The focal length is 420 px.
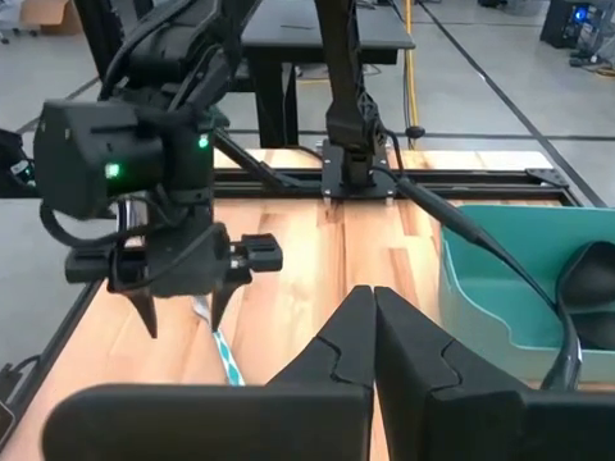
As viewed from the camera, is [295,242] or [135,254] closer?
[135,254]

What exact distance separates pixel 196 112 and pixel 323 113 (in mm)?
2942

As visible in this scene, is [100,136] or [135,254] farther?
[135,254]

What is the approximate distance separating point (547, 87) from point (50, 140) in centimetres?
430.2

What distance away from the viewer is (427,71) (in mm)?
4071

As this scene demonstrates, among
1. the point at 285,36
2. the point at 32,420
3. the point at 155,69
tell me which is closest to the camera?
the point at 155,69

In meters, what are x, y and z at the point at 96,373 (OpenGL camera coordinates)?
(-0.232, -0.159, -0.474)

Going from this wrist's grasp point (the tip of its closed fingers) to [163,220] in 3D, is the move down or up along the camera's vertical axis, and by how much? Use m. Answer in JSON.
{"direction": "up", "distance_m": 0.027}

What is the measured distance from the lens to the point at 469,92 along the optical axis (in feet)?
11.719

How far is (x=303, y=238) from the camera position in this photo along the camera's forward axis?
0.649m

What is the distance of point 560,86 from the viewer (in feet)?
12.019

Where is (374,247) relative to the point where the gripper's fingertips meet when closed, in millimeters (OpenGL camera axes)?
(85, -7, -518)

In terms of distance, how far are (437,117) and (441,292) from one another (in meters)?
2.992

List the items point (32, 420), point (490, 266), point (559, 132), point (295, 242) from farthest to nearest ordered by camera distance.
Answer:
1. point (559, 132)
2. point (295, 242)
3. point (490, 266)
4. point (32, 420)

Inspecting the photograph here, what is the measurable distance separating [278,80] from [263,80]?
0.133 feet

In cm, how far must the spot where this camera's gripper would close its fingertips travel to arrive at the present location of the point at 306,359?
4.5

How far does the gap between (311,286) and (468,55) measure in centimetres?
478.0

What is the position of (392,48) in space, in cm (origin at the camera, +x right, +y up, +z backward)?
(21.6, 46.0, -103.0)

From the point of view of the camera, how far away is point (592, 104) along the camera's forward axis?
331.8cm

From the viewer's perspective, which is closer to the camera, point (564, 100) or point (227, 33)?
point (227, 33)

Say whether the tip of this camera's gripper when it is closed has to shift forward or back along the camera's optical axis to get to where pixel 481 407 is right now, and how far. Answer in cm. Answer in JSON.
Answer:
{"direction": "back", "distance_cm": 6.2}

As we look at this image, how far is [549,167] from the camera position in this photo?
2.556 feet

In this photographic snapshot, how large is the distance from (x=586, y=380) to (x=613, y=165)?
2.746 meters

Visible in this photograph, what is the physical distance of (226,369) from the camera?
46.6 cm

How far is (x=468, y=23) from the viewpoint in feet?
18.693

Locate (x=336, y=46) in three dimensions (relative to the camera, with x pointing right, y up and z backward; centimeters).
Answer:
(3.9, 24.0, -53.9)

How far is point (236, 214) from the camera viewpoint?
0.704m
